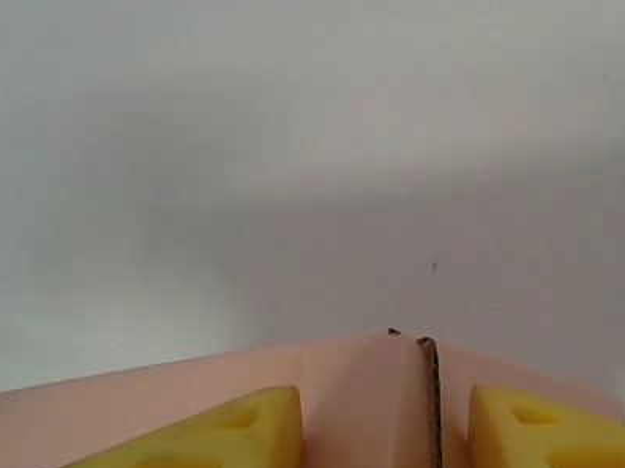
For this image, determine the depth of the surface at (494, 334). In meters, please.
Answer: 0.188
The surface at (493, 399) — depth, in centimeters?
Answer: 8.4
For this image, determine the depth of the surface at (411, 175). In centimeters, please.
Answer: 22.0
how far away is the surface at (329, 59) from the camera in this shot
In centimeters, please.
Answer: 25.9
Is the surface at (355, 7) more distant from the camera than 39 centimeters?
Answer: no
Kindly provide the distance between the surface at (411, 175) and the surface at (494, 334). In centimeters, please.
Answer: 6.5
